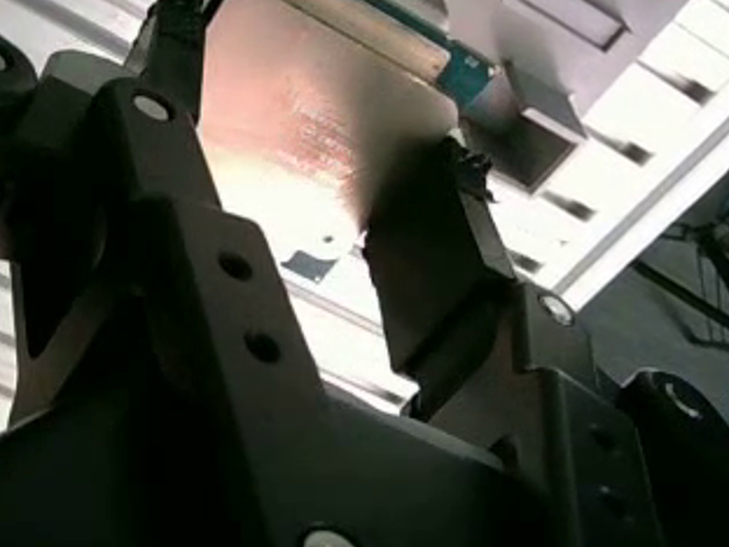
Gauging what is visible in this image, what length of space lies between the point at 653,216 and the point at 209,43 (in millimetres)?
391

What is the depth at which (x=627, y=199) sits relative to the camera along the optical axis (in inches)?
18.94

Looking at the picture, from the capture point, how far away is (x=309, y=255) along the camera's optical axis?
0.550ft

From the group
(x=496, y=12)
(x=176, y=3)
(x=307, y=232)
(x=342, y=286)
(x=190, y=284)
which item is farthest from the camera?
(x=342, y=286)

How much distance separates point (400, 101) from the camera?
5.72 inches

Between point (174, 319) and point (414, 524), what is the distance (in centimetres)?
2.7

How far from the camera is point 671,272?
1.493 metres

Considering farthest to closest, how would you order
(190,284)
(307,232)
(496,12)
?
(496,12) > (307,232) > (190,284)

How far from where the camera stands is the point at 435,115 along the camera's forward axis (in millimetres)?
148

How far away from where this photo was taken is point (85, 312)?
0.093 meters

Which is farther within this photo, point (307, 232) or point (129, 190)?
point (307, 232)

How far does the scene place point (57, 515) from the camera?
0.211ft

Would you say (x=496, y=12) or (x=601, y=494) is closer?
(x=601, y=494)

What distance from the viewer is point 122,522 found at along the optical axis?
2.63 inches

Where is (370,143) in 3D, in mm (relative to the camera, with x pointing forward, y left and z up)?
(149, -1, 21)

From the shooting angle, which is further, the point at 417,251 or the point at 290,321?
the point at 417,251

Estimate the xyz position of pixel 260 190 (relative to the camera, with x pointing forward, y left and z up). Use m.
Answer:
(0.153, 0.017, 0.014)

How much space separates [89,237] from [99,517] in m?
0.041

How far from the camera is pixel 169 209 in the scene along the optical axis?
0.087 meters

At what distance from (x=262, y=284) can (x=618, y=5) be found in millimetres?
357

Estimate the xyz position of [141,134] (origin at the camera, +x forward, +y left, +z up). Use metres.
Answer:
(0.099, 0.024, 0.015)
